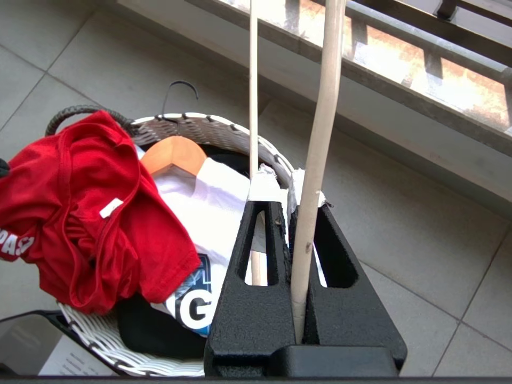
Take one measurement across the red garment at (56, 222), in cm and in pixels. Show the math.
Actual size ≈ 21.9 cm
Edges: (16, 155), (109, 309)
Apparent size = √((109 - 16)² + (309 - 155)²) = 180 px
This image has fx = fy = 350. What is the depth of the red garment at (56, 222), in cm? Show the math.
Distance = focal length · actual size / apparent size = 350 · 21.9 / 180 = 42.6 cm
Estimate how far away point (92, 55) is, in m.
0.953
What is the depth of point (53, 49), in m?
0.976
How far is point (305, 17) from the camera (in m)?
0.574
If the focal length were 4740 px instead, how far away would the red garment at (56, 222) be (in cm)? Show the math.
Distance = focal length · actual size / apparent size = 4740 · 21.9 / 180 = 576.7 cm
